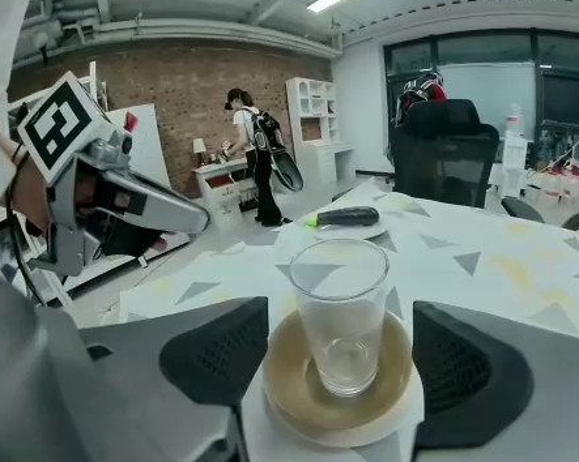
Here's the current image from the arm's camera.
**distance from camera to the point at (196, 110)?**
237.0 cm

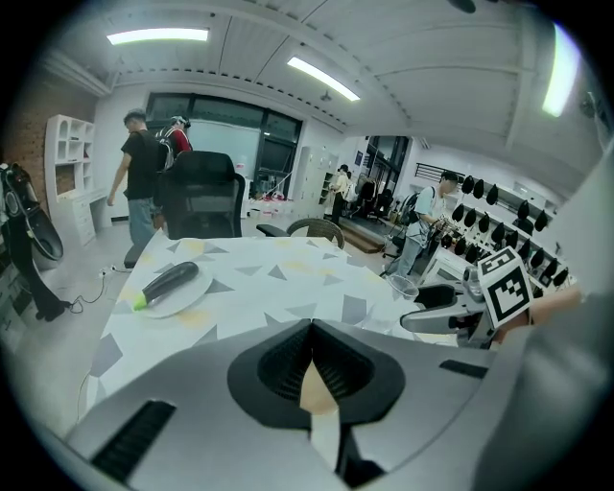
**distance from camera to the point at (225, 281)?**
30.5 cm

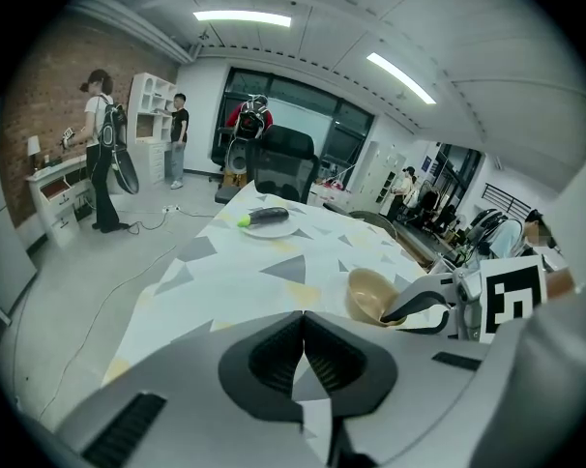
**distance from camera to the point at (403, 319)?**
16.4 cm

